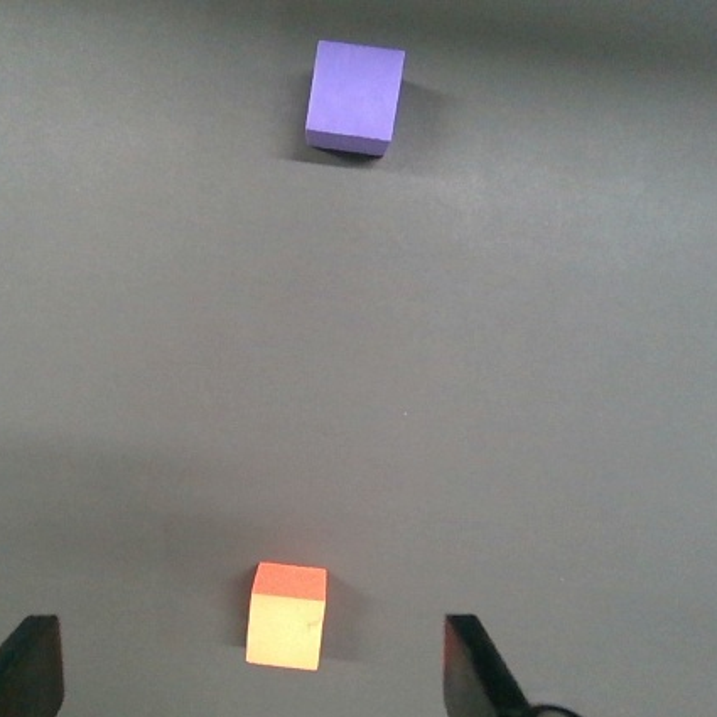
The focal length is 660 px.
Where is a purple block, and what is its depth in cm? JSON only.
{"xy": [355, 76], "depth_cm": 44.8}
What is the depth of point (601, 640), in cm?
57.1
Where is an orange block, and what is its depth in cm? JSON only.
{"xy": [287, 606], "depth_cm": 52.1}
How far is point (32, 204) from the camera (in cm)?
53.7
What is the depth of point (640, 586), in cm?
56.0
